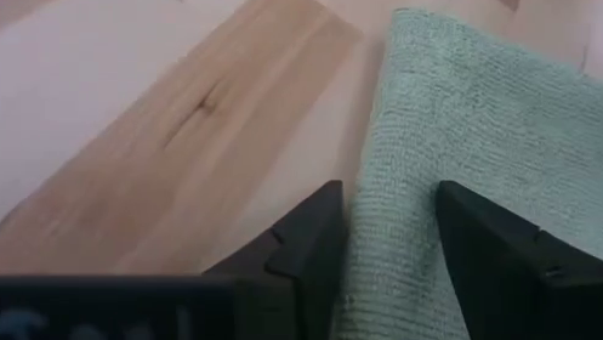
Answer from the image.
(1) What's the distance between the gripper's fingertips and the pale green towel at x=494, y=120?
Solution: ~2.0in
